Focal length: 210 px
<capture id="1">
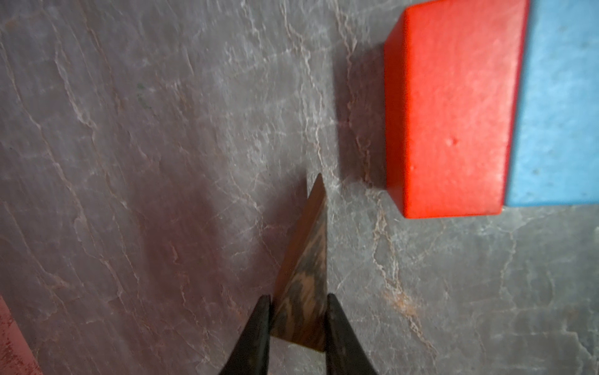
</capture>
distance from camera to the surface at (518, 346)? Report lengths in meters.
0.108 meters

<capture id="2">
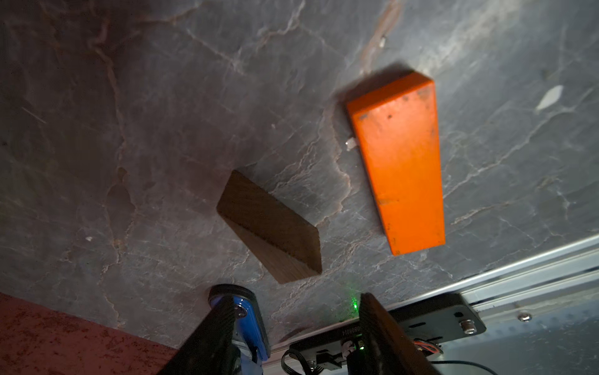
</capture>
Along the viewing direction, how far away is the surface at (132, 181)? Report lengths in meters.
0.118 meters

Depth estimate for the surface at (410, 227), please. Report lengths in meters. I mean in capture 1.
0.102 meters

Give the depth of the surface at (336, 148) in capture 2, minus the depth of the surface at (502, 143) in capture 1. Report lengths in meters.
0.040 meters

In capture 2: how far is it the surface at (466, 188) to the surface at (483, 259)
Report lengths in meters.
0.073 meters

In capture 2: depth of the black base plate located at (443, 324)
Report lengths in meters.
0.197 meters

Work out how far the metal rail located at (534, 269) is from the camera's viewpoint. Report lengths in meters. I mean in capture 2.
0.154 meters

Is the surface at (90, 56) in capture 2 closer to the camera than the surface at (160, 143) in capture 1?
yes

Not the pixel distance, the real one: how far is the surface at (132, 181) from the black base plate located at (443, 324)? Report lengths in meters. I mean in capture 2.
0.272 meters

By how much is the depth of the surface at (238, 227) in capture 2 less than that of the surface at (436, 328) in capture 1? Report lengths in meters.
0.021 meters

